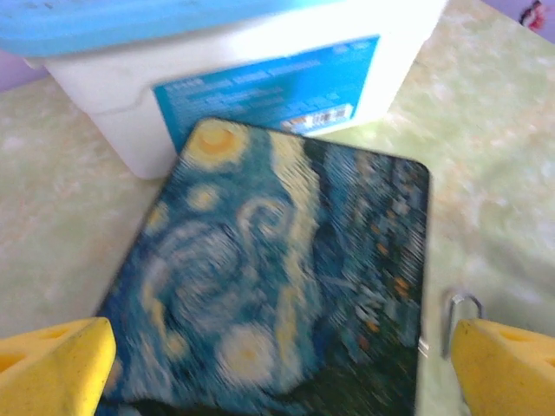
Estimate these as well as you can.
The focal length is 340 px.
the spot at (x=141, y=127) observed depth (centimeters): 26.5
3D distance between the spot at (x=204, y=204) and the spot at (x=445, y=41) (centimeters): 42.6
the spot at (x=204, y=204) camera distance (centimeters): 22.4
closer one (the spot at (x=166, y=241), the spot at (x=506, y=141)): spot at (x=166, y=241)
